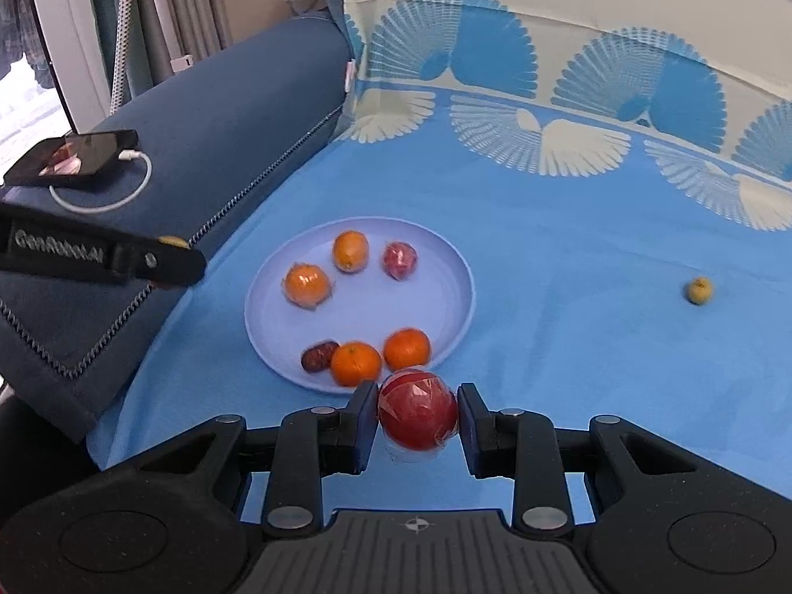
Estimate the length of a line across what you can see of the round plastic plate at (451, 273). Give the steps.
True size ≈ 20.1 cm
Edge pixels: (248, 336), (467, 265)
Size in the image = √((467 - 248)² + (336 - 265)²) = 230 px
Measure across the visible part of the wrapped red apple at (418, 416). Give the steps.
True size ≈ 2.7 cm
Edge pixels: (418, 369), (418, 451)
Size in the image = 451 - 369 = 82 px
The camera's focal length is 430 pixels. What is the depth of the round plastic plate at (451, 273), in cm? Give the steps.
Depth = focal length · true size / size in the image = 430 · 20.1 / 230 = 37.6 cm
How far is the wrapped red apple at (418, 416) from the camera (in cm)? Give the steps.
Depth = focal length · true size / size in the image = 430 · 2.7 / 82 = 14.2 cm
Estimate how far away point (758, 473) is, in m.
0.24
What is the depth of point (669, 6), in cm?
43.6
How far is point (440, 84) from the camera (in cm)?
62.1
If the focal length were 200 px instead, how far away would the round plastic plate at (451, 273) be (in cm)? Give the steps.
Depth = focal length · true size / size in the image = 200 · 20.1 / 230 = 17.5 cm
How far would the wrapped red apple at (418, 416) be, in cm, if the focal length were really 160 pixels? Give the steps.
Depth = focal length · true size / size in the image = 160 · 2.7 / 82 = 5.3 cm
